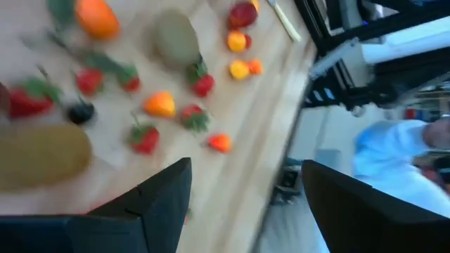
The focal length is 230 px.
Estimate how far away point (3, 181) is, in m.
0.153
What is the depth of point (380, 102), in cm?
71.1
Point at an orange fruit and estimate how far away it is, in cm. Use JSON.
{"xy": [97, 20], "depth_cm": 21.0}
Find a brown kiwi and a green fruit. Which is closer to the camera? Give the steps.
Brown kiwi: pixel (46, 152), depth ≈ 16.8 cm
Green fruit: pixel (176, 41), depth ≈ 27.2 cm
Comparison: 16.8 < 27.2
Answer: brown kiwi
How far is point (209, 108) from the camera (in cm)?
35.2
